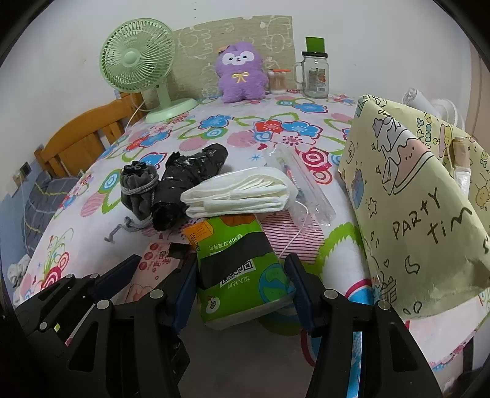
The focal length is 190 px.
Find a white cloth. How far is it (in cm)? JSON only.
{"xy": [254, 189], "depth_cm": 12.5}
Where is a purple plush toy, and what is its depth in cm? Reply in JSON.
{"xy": [239, 65], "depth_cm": 40.3}
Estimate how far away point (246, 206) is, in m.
0.125
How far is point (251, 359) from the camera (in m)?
0.091
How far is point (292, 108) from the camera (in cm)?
37.4
